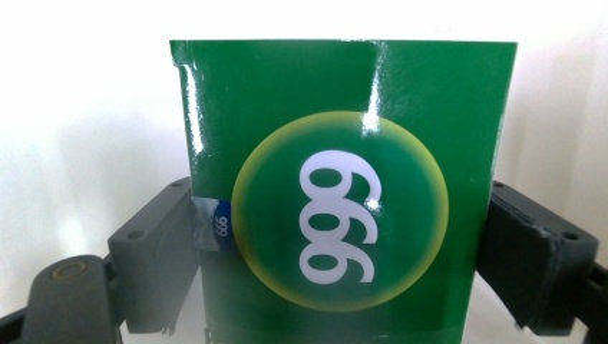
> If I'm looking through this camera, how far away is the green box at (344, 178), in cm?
7.3
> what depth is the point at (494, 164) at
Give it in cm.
7.4
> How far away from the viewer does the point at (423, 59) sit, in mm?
66
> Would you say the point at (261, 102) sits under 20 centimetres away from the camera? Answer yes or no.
Yes
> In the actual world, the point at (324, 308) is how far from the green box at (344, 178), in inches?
1.4
